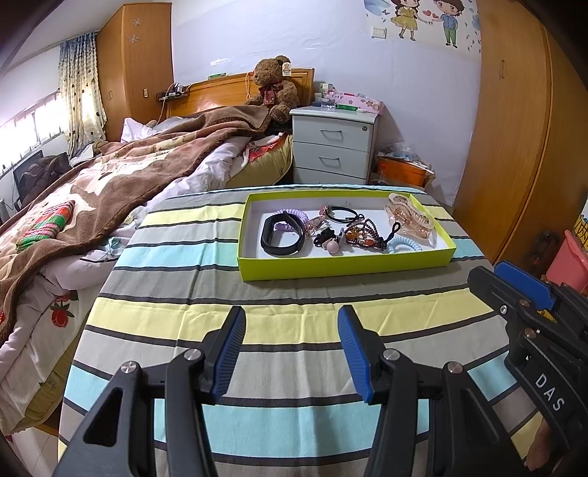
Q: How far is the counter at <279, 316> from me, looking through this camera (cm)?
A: Roughly 21.9 cm.
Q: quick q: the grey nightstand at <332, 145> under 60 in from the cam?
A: Yep.
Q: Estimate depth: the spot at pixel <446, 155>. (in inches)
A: 43.3 in or so.
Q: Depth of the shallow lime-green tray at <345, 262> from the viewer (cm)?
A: It's about 24.0 cm away.
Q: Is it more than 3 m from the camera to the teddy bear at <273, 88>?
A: Nope.
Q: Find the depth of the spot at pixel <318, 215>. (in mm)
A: 350 mm.
